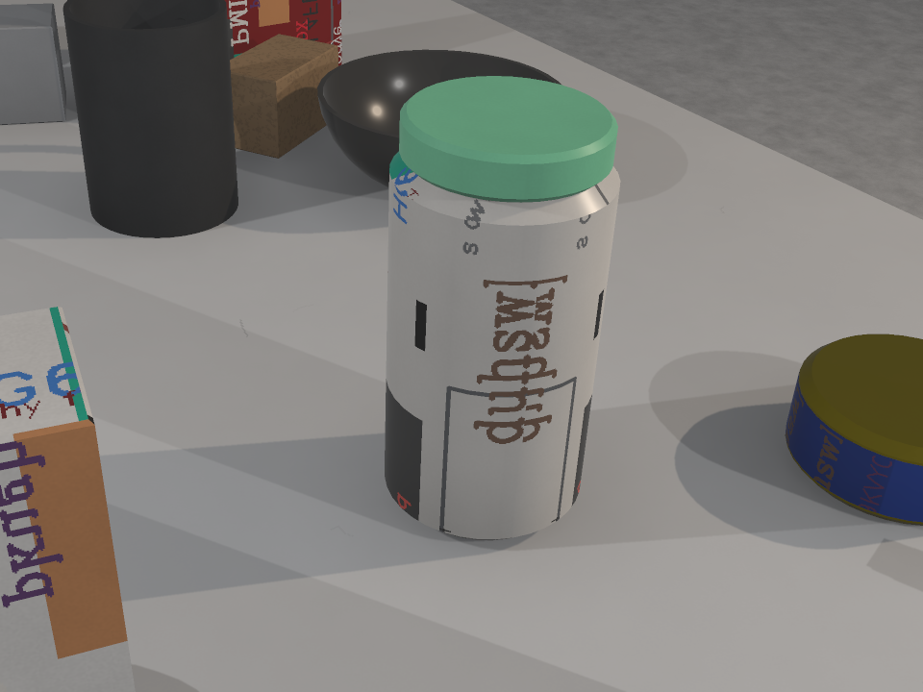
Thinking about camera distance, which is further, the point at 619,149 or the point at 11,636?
the point at 619,149

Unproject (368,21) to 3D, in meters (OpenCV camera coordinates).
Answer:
(-0.071, -0.247, 0.893)

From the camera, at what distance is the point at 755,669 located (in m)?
0.371

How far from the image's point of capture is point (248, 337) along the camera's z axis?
51.8 cm

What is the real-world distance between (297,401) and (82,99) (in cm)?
20.0

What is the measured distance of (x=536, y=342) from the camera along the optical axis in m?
0.365

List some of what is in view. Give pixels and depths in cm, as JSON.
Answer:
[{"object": "box", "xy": [279, 93], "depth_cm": 65.7}]

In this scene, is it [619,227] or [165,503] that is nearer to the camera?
[165,503]

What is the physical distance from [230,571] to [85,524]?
0.666 ft

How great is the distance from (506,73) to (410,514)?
353 millimetres

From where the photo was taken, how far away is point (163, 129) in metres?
0.560

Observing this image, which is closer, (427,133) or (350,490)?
(427,133)

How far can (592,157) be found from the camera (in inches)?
13.50

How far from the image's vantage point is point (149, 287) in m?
0.549

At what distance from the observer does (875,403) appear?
17.20 inches

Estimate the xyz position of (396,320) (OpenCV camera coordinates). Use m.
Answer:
(-0.021, -0.008, 0.382)

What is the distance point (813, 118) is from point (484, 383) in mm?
2734

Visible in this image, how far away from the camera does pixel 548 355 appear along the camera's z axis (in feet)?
1.213
